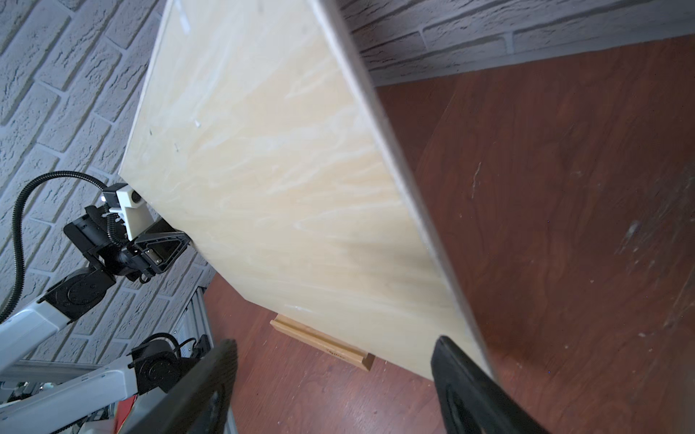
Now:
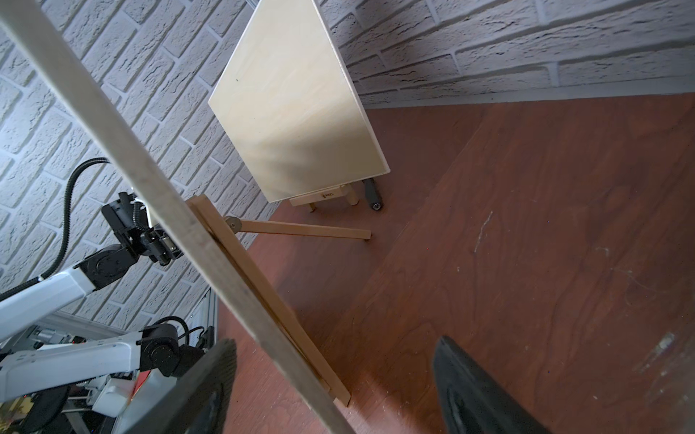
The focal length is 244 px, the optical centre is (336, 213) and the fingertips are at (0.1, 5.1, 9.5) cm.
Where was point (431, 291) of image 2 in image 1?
[440, 240]
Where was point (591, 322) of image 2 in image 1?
[578, 228]
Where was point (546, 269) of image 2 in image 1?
[535, 198]
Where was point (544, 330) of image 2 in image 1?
[543, 245]
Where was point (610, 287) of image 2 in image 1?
[587, 199]
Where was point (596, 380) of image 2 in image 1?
[590, 268]
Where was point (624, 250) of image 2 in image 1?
[592, 170]
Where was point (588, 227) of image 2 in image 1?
[562, 158]
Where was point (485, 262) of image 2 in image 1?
[484, 204]
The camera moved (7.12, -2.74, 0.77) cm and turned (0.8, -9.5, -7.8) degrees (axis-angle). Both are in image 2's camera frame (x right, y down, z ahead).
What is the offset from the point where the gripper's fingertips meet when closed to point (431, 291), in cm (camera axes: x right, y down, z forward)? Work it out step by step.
Same point in image 1: (440, 240)
Lens distortion: small
Without the rotation = (440, 240) rotated by (-0.8, 9.5, 7.8) degrees = (487, 264)
Shift in x = 487 - 431 = 56 px
Pixels from centre = 487 - 336 = 151 px
Depth = (focal length * move right - pixels from centre * move ahead) / shift = (244 * 7.12 - 151 * 0.77) / 56 = (1737.28 - 116.27) / 56 = 1621.01 / 56 = 28.9 cm
Right of the camera: about 11.3 cm
Down from the camera: about 8.7 cm
Offset = (right, down, depth) - fingertips = (11.3, 8.7, 28.9) - (0.1, 5.1, 9.5) = (11.2, 3.6, 19.4) cm
Between the fingers? no
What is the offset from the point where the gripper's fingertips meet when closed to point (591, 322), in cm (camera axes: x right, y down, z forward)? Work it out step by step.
Same point in image 1: (578, 228)
Lens distortion: small
Without the rotation = (578, 228) rotated by (-0.8, 9.5, 7.8) degrees = (670, 278)
Shift in x = 670 - 591 = 79 px
Pixels from centre = 670 - 336 = 334 px
Depth = (focal length * move right - pixels from centre * move ahead) / shift = (244 * 7.12 - 334 * 0.77) / 79 = (1737.28 - 257.18) / 79 = 1480.1 / 79 = 18.7 cm
Right of the camera: about 19.7 cm
Down from the camera: about 7.8 cm
Offset = (right, down, depth) - fingertips = (19.7, 7.8, 18.7) - (0.1, 5.1, 9.5) = (19.6, 2.7, 9.2) cm
Between the fingers? no
